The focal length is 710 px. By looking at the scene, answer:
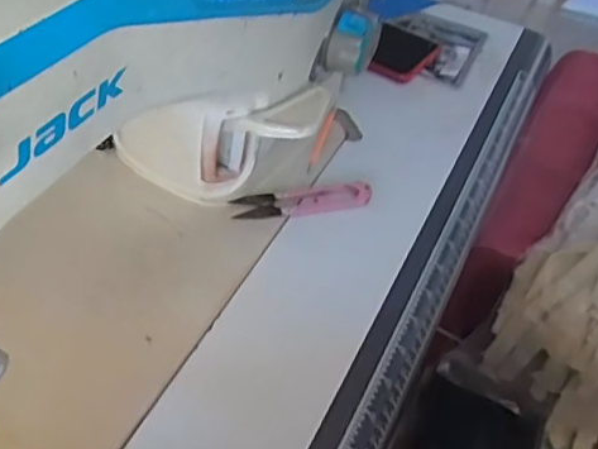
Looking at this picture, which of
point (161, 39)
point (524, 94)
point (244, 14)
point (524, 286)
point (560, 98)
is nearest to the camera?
point (161, 39)

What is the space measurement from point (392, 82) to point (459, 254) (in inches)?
7.16

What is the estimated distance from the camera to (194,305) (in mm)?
436

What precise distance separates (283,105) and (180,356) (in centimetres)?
16.1

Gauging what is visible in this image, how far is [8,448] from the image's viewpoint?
35.2cm

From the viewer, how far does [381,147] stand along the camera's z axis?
58.0 centimetres

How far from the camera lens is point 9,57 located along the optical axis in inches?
9.13

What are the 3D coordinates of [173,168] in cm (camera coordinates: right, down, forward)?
(-8.9, -4.0, 49.5)

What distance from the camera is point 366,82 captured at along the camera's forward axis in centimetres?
60.9

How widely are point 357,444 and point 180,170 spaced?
215 millimetres

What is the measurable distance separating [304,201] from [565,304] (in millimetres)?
341

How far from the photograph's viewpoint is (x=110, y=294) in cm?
43.9

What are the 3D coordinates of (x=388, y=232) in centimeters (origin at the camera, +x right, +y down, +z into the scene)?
(6.2, 0.5, 52.8)

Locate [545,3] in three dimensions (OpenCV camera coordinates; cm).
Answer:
(78.0, -71.6, 239.7)

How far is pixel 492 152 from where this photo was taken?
1.940 feet

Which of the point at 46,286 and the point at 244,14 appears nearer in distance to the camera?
the point at 244,14

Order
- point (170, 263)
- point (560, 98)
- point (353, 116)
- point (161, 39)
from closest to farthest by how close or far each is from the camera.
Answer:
point (161, 39), point (170, 263), point (353, 116), point (560, 98)

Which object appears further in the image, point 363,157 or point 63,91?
point 363,157

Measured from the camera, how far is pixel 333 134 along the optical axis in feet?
1.895

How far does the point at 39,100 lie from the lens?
25.3cm

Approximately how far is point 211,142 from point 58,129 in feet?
0.586

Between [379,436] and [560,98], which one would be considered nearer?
[379,436]

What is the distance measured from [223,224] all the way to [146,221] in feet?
0.176
